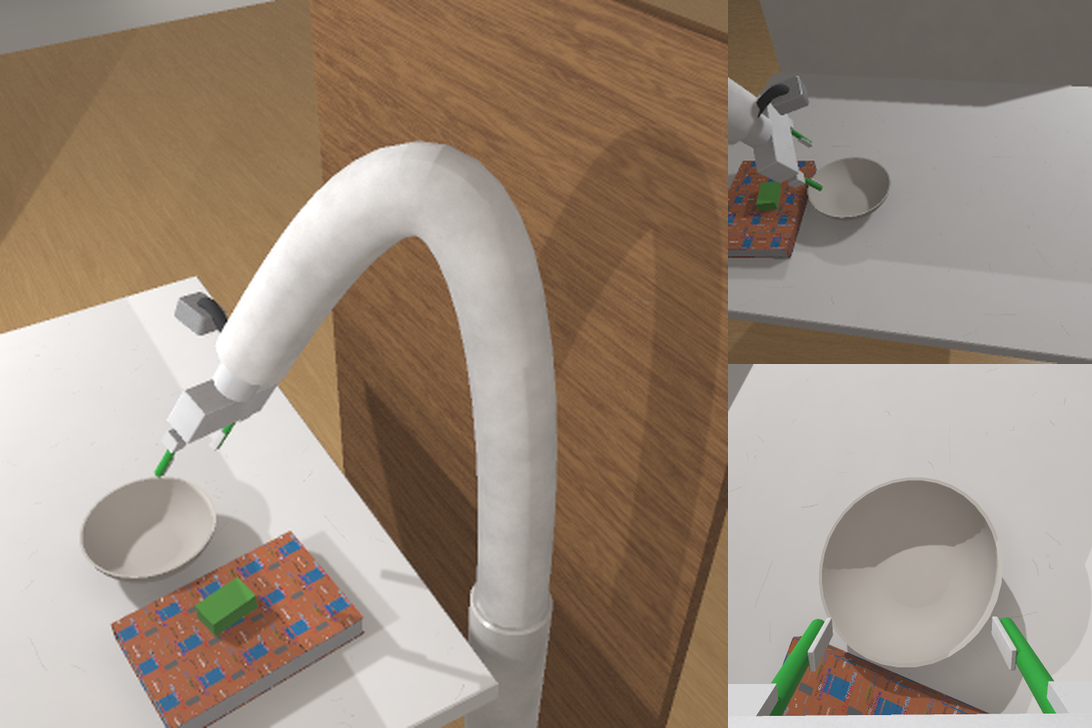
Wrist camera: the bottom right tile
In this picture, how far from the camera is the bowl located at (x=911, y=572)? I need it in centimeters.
31.4 cm.

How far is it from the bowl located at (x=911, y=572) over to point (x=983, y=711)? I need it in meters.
0.133 m.

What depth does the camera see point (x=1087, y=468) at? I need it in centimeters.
29.3 cm.

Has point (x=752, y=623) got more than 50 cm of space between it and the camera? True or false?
False.

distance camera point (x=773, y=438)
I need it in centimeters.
41.2 cm.

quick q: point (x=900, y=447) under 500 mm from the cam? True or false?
True.

